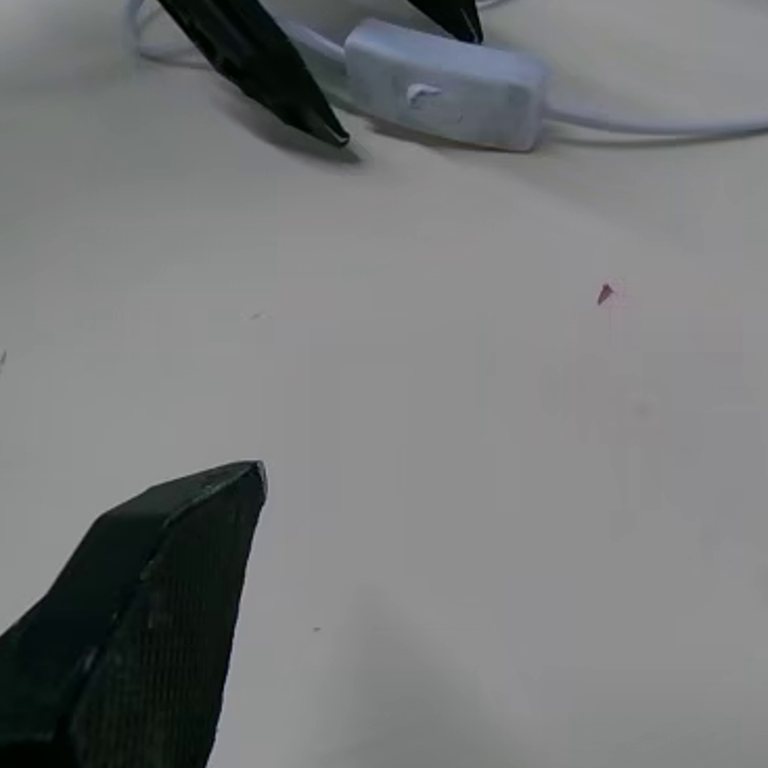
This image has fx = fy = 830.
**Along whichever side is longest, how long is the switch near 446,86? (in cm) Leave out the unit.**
6.3

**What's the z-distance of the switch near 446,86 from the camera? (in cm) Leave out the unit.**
24.4

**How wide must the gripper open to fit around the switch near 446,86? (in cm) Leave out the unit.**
2.8

